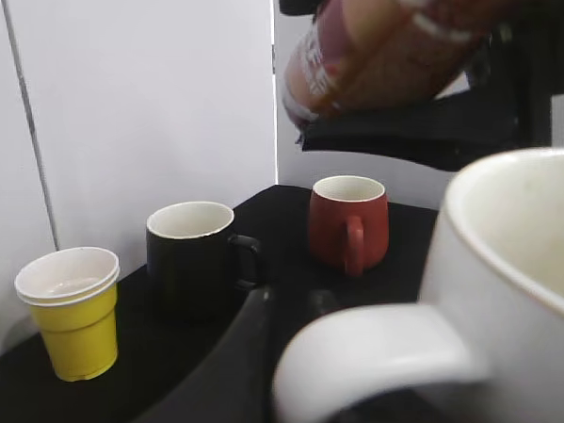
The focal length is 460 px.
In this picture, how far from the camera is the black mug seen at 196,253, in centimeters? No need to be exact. Close to 40 centimeters.
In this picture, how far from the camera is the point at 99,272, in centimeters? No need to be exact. Close to 37 centimeters.
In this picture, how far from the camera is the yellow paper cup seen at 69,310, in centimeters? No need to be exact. Close to 33 centimeters.
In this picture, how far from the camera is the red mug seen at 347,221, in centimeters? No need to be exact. Close to 46 centimeters.
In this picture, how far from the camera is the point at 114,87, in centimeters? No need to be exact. Close to 44 centimeters.
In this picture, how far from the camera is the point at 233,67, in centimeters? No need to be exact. Close to 61 centimeters.
